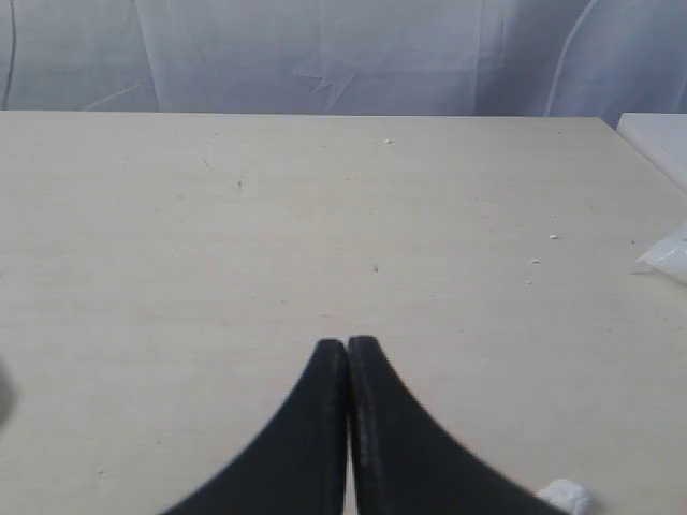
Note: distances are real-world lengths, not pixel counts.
pixel x=503, y=417 distance from pixel x=447, y=252: 6.2 in
depth order pixel x=447, y=252 vs pixel x=623, y=37 - farther: pixel x=623, y=37
pixel x=661, y=171 depth: 22.1 in
range offset pixel x=522, y=102 behind pixel x=511, y=321: 16.9 in
range pixel x=661, y=171 to pixel x=522, y=102: 11.1 in
range to pixel x=503, y=417: 12.1 in
